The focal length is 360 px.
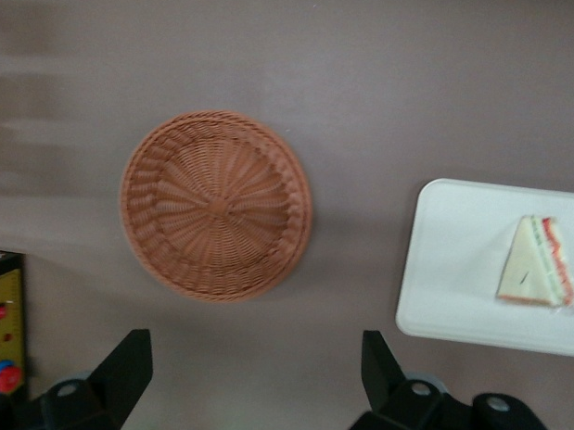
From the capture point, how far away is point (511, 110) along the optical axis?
1.766ft

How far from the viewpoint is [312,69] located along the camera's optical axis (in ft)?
1.793

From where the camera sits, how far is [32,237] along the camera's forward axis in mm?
626

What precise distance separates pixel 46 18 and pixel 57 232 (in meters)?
0.342

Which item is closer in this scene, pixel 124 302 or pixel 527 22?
pixel 527 22

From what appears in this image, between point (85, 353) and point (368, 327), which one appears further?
point (85, 353)

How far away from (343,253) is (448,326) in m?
0.219

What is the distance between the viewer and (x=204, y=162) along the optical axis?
0.571 meters

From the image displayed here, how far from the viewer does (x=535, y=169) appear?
55.1 cm

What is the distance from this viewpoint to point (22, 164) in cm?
60.3

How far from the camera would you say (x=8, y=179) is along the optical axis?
0.610 m

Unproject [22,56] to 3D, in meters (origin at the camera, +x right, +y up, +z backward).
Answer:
(-0.419, 0.252, -0.571)

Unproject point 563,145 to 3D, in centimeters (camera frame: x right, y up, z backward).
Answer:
(41.7, 10.4, -54.3)

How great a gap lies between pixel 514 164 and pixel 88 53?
684mm

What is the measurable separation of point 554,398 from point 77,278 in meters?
0.862

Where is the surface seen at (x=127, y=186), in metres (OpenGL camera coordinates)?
(-0.241, 0.043, -0.543)

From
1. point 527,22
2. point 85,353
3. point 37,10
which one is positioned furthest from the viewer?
point 85,353

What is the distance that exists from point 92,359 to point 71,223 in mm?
259

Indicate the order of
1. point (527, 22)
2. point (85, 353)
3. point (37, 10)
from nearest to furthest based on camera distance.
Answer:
point (527, 22) → point (37, 10) → point (85, 353)

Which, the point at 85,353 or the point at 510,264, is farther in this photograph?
the point at 85,353

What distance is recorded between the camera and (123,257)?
0.622 metres

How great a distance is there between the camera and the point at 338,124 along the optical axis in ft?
1.831

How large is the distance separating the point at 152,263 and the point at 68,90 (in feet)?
1.016
